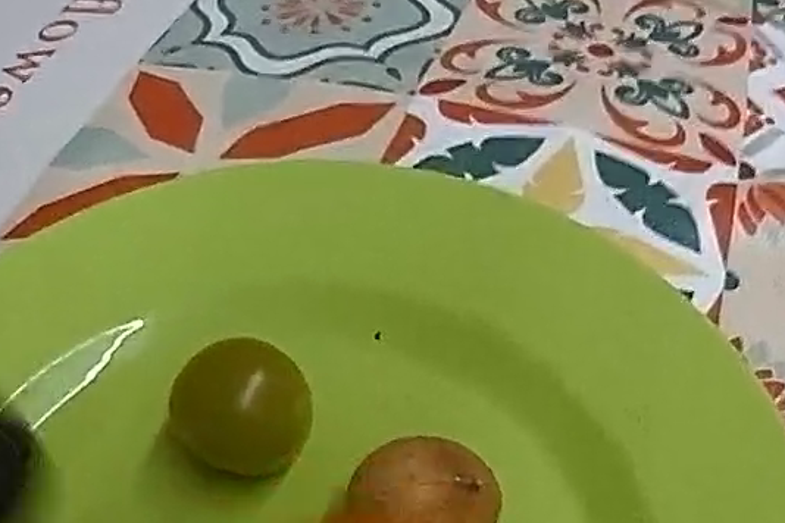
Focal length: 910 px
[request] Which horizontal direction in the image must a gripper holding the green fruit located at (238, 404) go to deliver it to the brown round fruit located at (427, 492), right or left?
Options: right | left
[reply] right
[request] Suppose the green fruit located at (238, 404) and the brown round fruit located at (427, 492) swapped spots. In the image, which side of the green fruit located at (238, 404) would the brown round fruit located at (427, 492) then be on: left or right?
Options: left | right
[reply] left
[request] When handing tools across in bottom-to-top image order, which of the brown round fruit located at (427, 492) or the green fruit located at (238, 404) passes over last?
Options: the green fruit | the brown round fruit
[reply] the green fruit
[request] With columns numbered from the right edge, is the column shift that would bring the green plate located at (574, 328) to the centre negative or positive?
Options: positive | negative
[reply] positive
